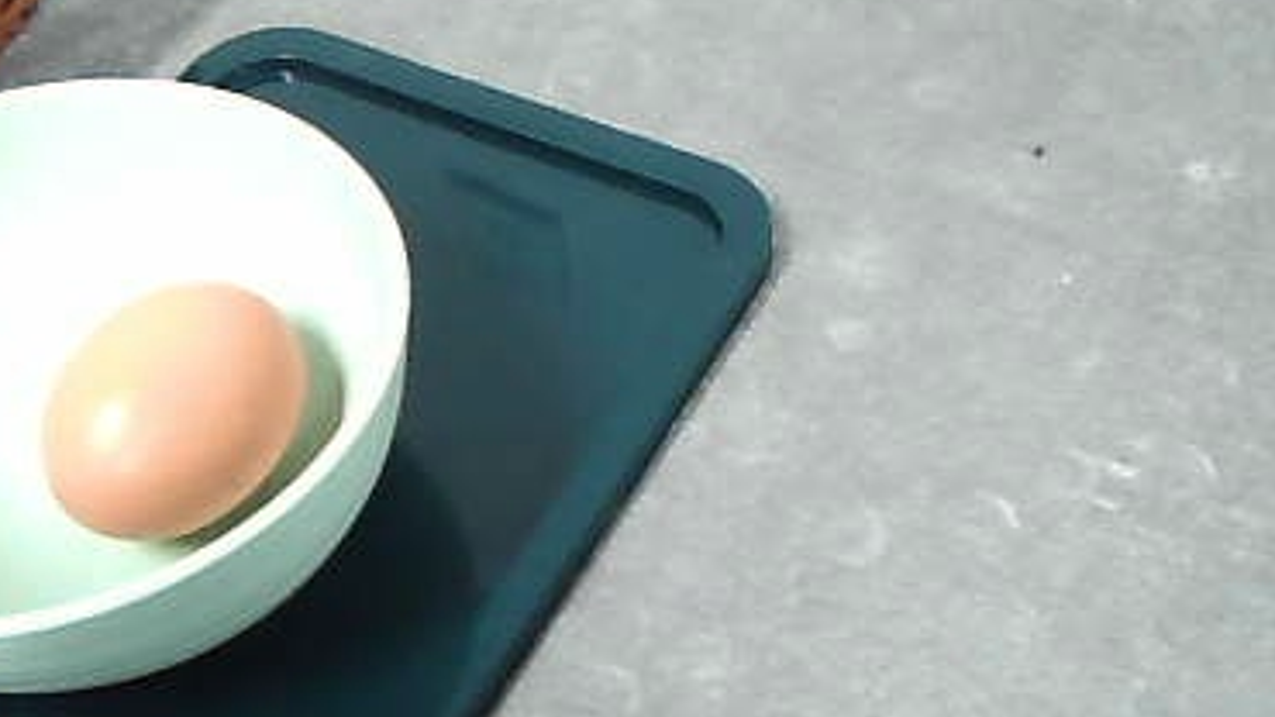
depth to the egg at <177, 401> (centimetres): 28
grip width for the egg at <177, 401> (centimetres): 5
